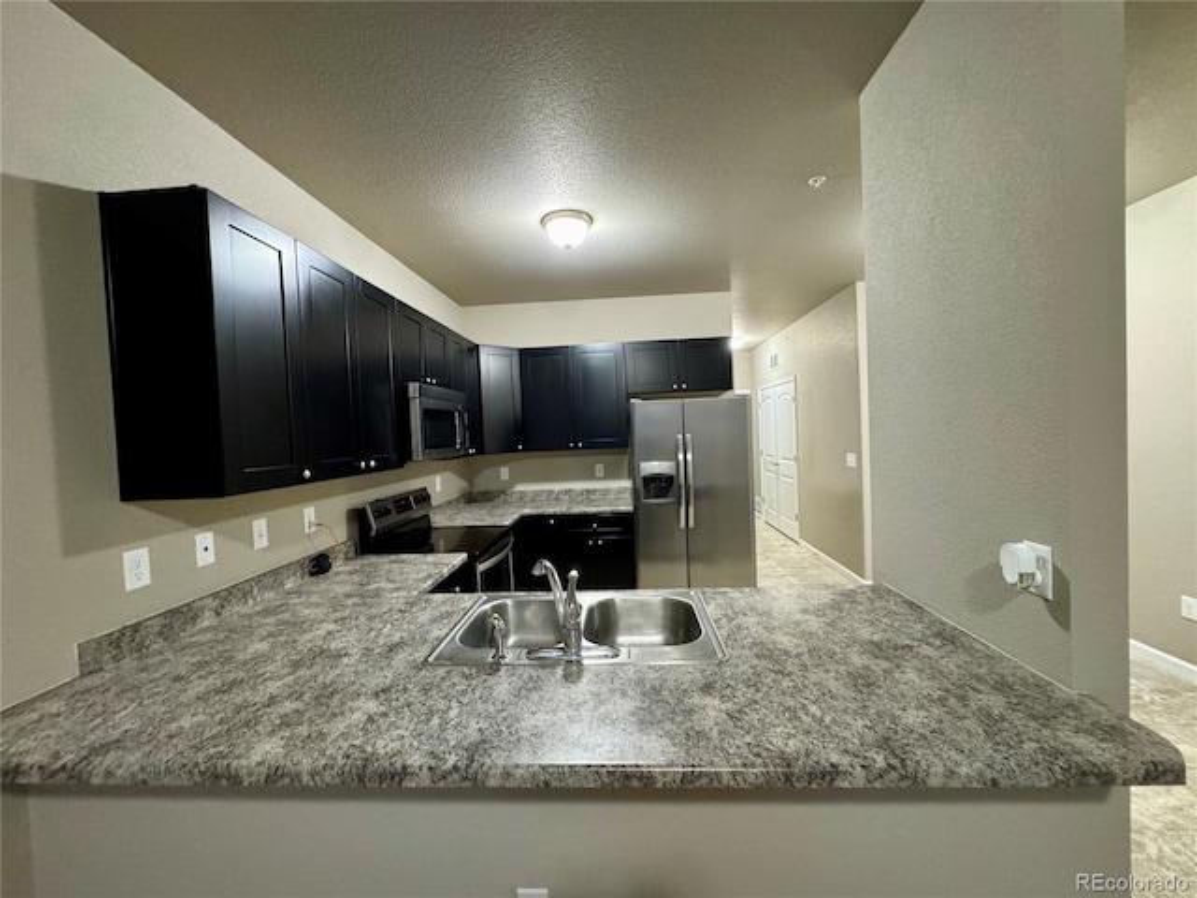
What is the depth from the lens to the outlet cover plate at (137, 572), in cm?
127.7
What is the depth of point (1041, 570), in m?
0.94
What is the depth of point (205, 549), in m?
1.49
